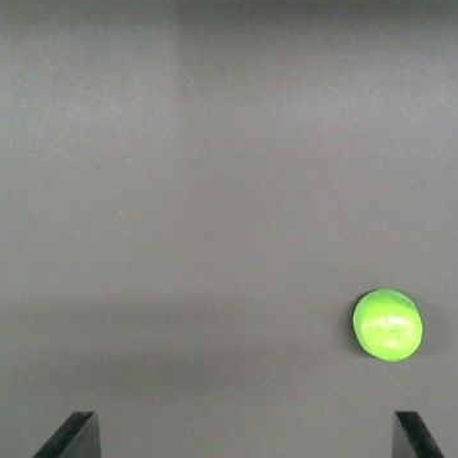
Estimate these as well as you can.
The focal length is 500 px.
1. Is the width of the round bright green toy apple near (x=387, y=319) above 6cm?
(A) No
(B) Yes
B
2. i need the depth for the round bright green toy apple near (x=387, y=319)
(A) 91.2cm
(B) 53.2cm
B
